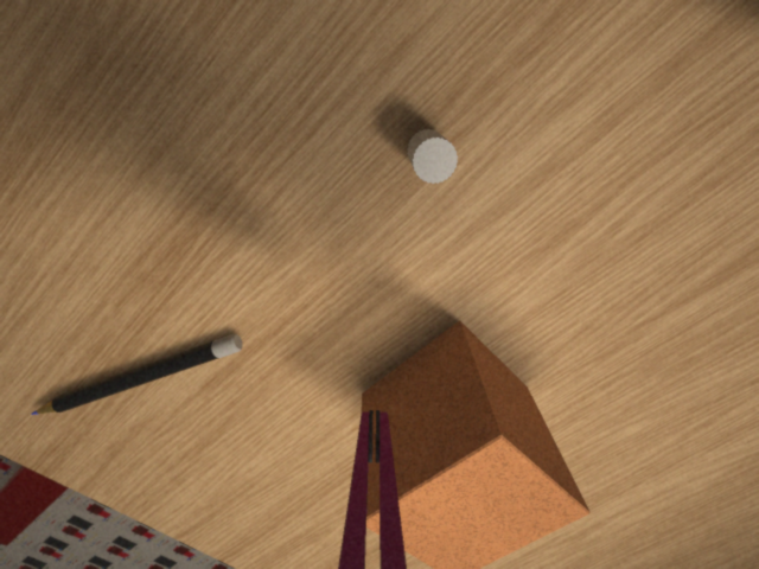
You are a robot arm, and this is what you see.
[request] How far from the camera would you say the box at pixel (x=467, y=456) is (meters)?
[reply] Looking through the camera, the box is about 0.16 metres away.
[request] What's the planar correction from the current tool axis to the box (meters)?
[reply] The planar move that aligns the end effector with the box is 0.04 metres to the right and 0.02 metres down.
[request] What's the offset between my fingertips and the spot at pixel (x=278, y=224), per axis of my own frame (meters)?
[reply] The fingertips will meet the spot at pixel (x=278, y=224) after a gripper-frame move of 0.05 metres to the left, 0.05 metres up and 0.08 metres forward.
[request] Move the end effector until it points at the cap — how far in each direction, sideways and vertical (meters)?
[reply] Lining up the fingers on the cap means moving them 0.02 metres to the right and 0.08 metres up.
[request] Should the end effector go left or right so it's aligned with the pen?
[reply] Relative to the end effector, the pen falls on the left.
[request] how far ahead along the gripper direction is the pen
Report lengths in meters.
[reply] Measured along the approach axis, the fingertips are short of the pen by 0.08 metres.
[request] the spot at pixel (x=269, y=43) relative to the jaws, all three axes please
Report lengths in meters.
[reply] The TCP reaches the spot at pixel (x=269, y=43) after a tool-frame translation of 0.04 metres to the left, 0.13 metres up and 0.08 metres forward.
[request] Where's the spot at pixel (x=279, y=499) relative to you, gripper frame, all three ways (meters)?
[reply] The fingertips will meet the spot at pixel (x=279, y=499) after a gripper-frame move of 0.07 metres to the left, 0.16 metres down and 0.09 metres forward.
